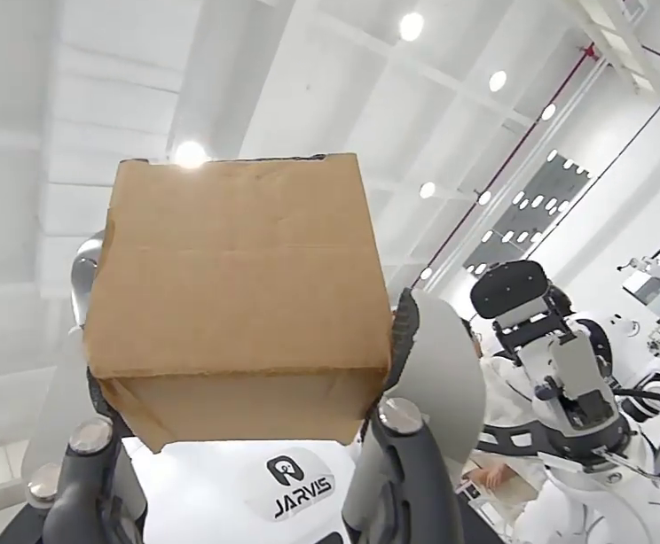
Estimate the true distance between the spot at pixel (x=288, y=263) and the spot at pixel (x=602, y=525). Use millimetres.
403 millimetres
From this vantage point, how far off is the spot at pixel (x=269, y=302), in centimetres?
10.5 centimetres
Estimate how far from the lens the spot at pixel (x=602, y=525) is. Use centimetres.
35.2 centimetres
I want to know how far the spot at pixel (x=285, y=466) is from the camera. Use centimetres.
37.3 centimetres
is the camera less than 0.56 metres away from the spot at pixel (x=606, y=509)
yes
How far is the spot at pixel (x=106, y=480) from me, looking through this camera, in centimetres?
7.3 centimetres
